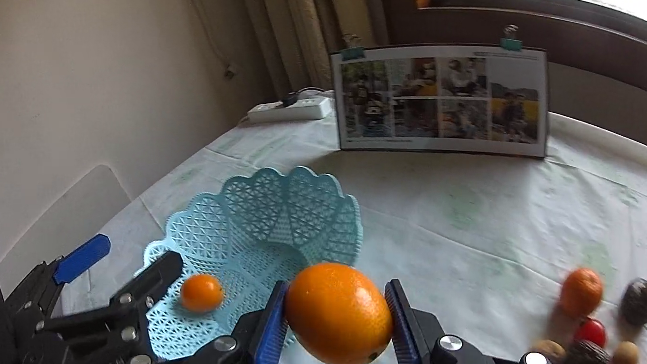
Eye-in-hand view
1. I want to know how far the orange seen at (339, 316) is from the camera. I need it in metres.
0.091 metres or so.
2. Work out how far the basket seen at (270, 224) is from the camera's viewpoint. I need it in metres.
Roughly 0.303 metres.
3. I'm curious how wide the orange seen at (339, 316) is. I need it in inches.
That'd be about 1.3 inches.
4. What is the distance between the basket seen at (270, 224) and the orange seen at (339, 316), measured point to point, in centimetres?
About 22.5 centimetres.
